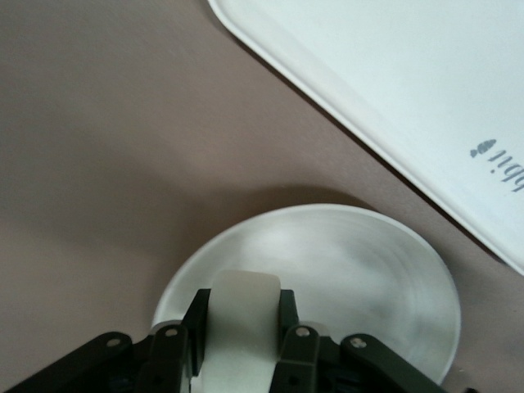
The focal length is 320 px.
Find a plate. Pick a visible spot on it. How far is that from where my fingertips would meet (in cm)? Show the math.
Where the fingertips would meet: pixel (244, 320), depth ≈ 16.4 cm
Plate: pixel (363, 274), depth ≈ 21.4 cm
Forward = object depth - fingertip depth = 21.4 - 16.4 = 5.0 cm
Right of the fingertips ≈ 7.7 cm
Down from the fingertips ≈ -1.2 cm
Total distance = sqrt(forward^2 + right^2 + down^2) = sqrt(5.0^2 + 7.7^2 + (-1.2)^2) = 9.3 cm
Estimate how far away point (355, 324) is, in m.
0.226
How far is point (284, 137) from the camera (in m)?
0.190
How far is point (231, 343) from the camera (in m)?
0.127
